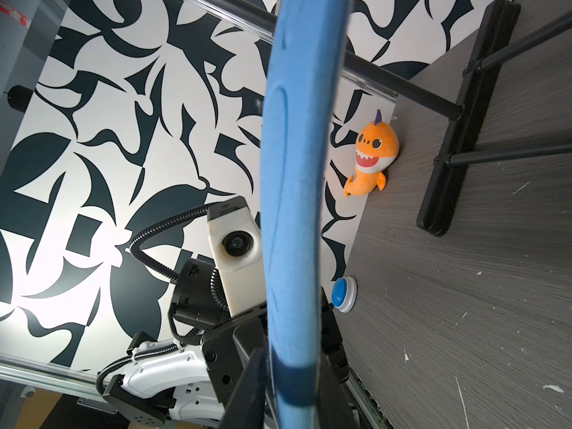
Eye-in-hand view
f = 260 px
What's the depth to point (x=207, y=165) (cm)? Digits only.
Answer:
74.8
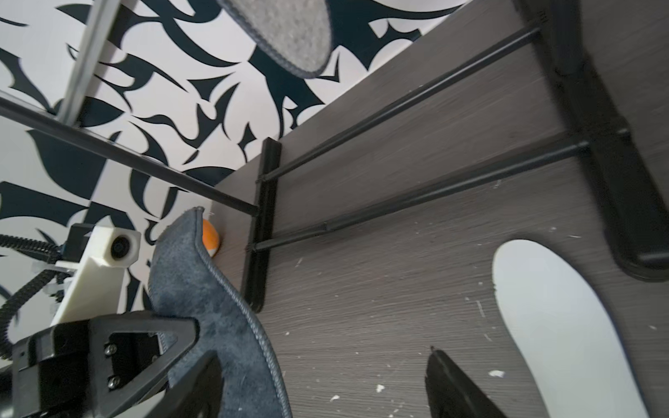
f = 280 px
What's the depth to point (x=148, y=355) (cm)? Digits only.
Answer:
22.4
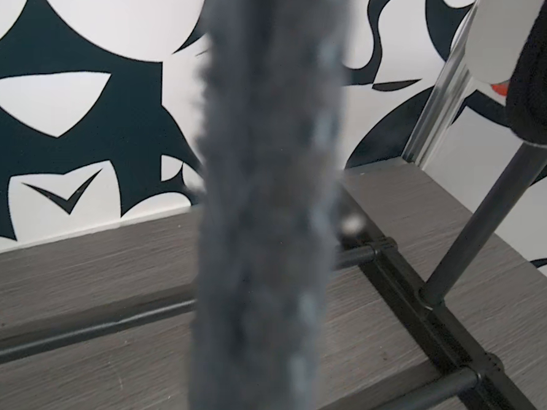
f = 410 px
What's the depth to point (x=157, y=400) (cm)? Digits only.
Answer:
34.3
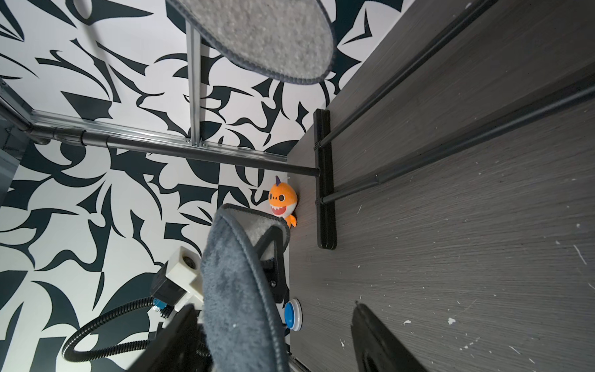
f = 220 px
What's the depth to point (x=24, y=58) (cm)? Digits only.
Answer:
51.2
